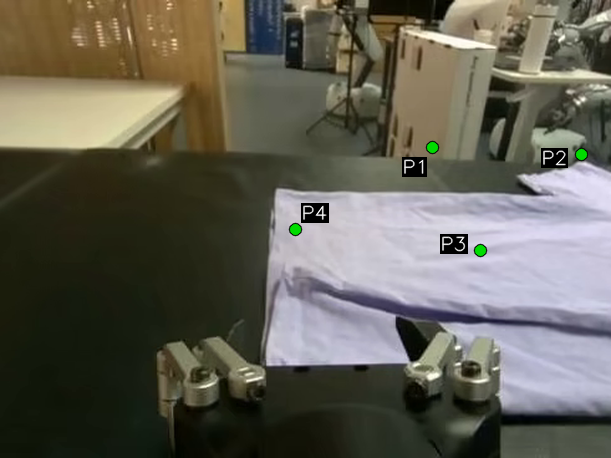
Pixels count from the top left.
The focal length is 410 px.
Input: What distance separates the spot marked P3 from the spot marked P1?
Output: 1.10m
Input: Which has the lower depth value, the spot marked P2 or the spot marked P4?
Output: the spot marked P4
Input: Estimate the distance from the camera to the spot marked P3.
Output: 0.39m
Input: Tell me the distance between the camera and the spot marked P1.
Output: 1.41m
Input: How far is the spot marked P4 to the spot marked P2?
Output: 2.90m
